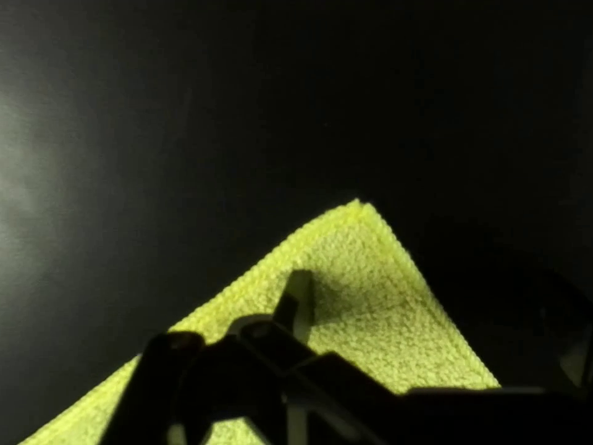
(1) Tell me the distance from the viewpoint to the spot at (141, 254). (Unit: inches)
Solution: 6.4 in.
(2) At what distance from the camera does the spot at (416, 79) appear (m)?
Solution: 0.145 m.
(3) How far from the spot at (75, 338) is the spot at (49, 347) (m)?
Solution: 0.010 m.
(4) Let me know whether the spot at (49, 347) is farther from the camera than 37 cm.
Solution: No.
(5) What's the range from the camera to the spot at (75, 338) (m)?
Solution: 0.171 m.
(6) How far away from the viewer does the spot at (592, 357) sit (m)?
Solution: 0.122 m.
